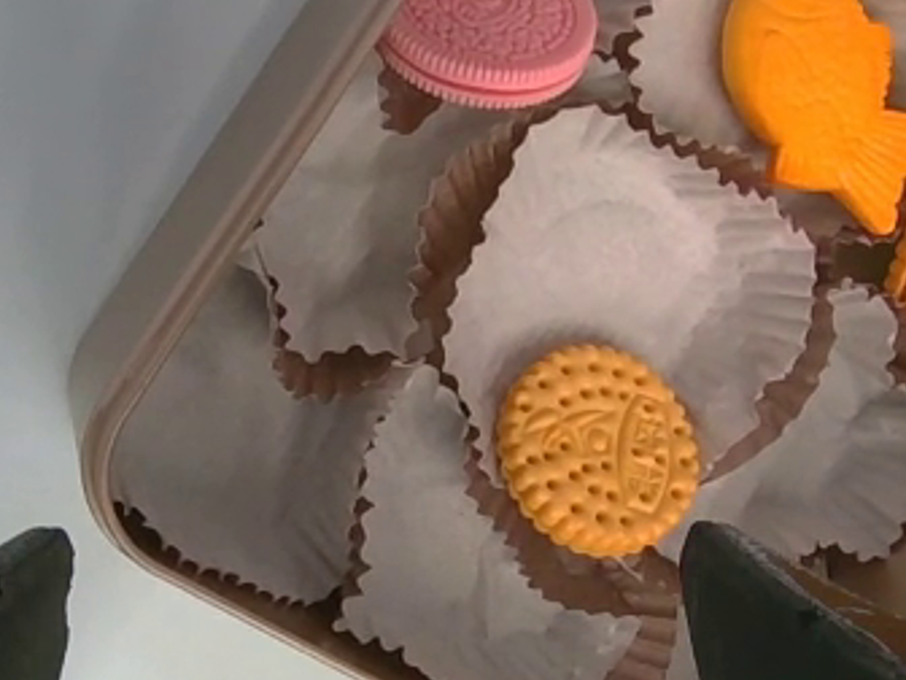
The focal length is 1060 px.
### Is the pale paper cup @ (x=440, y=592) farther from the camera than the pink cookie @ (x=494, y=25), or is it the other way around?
the pale paper cup

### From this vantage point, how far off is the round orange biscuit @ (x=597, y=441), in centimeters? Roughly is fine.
23 cm

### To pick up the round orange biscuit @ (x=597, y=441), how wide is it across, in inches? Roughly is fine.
2 in

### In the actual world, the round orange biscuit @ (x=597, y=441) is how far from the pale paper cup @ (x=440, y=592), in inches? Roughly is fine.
2 in

